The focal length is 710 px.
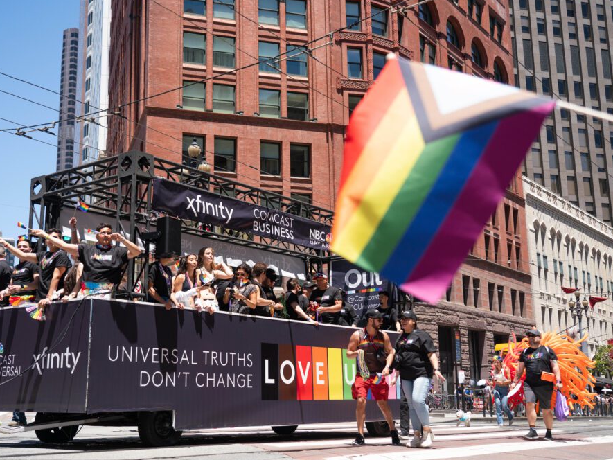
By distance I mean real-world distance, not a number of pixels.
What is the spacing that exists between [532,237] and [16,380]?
5112 cm

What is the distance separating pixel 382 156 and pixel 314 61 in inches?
1416

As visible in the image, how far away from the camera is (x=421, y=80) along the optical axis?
437cm

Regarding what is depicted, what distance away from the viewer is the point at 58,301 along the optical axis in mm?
9879

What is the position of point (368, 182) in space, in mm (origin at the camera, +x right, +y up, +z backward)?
(380, 289, -4324)

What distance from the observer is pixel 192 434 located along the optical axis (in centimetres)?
1388

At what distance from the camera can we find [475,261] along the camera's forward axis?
1860 inches

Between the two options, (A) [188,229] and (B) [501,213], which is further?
(B) [501,213]

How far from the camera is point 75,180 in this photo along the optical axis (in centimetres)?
1364

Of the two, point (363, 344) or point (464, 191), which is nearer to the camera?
point (464, 191)

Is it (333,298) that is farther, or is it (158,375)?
(333,298)

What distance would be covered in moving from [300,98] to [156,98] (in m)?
7.99

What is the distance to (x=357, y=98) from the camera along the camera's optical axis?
40197 mm

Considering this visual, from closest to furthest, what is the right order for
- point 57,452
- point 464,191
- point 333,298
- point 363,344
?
1. point 464,191
2. point 57,452
3. point 363,344
4. point 333,298

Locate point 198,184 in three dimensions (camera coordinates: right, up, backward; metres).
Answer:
(-2.43, 1.02, -15.92)

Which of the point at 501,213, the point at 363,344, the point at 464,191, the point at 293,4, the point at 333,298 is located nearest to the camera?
the point at 464,191

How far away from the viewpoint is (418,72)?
4.43 m

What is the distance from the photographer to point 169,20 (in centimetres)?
3769

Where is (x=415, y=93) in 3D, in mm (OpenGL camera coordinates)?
(669, 833, -4347)

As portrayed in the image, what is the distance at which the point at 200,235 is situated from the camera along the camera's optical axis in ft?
53.2

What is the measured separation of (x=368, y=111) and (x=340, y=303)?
9343 millimetres

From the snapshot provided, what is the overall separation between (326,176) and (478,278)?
14.8 metres

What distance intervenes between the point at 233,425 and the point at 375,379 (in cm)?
235
